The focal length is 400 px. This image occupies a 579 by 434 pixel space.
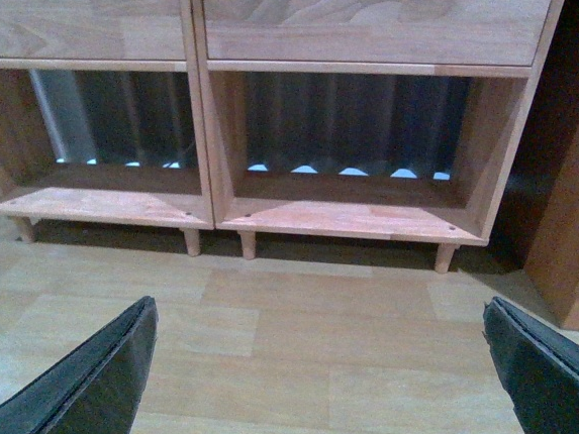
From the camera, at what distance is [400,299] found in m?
0.857

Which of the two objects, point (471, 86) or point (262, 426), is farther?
point (471, 86)

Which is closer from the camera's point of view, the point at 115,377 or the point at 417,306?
the point at 115,377

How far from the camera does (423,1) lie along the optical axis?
637 millimetres

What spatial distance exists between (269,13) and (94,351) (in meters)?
0.706

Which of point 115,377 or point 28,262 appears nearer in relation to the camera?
point 115,377

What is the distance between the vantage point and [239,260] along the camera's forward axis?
961 mm

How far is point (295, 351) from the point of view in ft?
2.438

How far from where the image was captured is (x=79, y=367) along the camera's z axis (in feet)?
0.238

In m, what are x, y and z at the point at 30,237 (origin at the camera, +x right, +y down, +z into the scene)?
(-0.680, 0.055, 1.042)

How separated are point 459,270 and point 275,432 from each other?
564mm

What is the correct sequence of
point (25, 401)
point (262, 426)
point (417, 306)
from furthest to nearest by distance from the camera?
point (417, 306) → point (262, 426) → point (25, 401)

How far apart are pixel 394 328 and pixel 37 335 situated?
696 millimetres

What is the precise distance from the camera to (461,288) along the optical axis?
88.6cm

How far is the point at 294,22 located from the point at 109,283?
0.669 metres

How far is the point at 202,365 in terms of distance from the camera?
0.715 m

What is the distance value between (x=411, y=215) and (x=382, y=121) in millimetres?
236

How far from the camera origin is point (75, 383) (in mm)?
69

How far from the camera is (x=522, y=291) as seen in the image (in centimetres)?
87.7

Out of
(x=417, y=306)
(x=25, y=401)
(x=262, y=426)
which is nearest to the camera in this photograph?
(x=25, y=401)

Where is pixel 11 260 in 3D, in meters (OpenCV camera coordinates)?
(-0.678, 0.107, 0.963)

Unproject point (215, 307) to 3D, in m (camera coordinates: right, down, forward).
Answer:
(-0.154, 0.189, 0.836)

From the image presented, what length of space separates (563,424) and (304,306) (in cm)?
77.5
